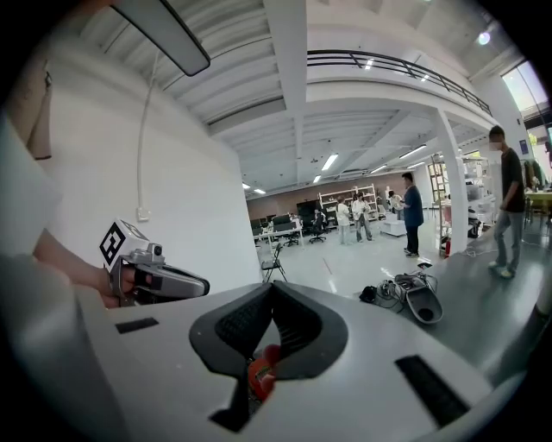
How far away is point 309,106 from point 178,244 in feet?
6.652

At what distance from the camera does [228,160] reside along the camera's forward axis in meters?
2.084

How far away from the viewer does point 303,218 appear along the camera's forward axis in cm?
502.8

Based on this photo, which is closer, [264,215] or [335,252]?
[335,252]

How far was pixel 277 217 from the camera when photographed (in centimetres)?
448.5

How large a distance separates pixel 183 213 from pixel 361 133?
11.990 ft

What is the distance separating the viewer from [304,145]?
110.82 inches

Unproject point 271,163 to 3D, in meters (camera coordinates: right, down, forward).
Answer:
(-0.142, -1.512, 3.378)

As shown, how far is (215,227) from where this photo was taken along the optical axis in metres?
1.470

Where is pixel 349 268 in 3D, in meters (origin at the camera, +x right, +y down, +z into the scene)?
(1.585, 1.061, 2.496)

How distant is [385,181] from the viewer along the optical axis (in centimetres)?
456.5

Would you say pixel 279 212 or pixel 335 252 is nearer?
pixel 335 252

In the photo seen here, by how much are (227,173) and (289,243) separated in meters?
4.041

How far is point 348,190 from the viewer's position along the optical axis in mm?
4822

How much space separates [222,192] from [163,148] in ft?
3.238

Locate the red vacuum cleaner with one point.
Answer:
(263, 374)

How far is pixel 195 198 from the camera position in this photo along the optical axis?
1.211 m

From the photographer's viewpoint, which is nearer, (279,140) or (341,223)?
(279,140)
